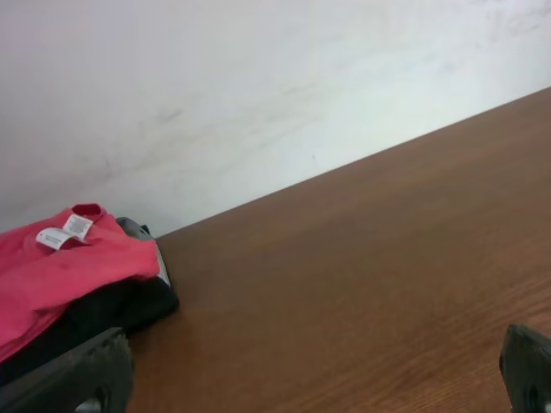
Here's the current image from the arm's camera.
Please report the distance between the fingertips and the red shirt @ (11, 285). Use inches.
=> The gap is 15.5 inches.
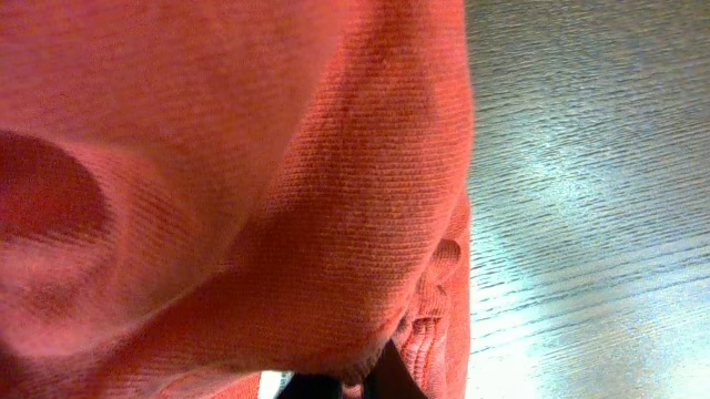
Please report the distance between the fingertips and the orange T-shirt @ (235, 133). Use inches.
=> The gap is 2.3 inches.
